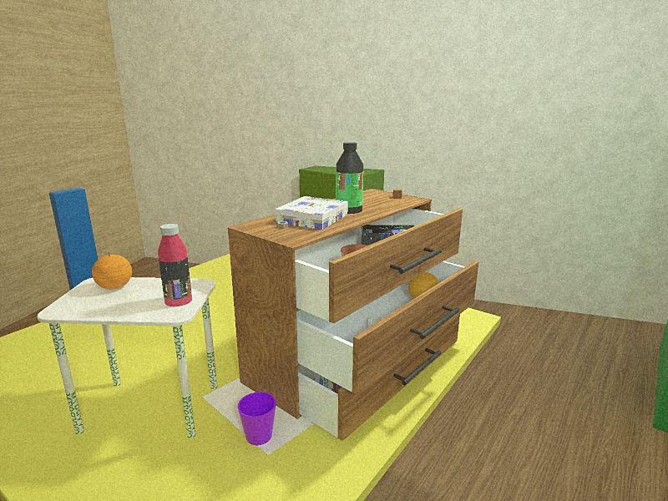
Which object, the spot at pixel [453, 341] or the cup @ [257, 425], has more distance to the camera? Return JSON.
Answer: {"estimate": "spot at pixel [453, 341]"}
How do the spot at pixel [467, 416] and the bottle @ [174, 267] compare, which is closer to the camera? Return JSON.
Answer: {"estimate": "bottle @ [174, 267]"}
Hey, which is nearer the camera, the spot at pixel [315, 352] or the spot at pixel [438, 219]? Return JSON.
Answer: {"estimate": "spot at pixel [315, 352]"}
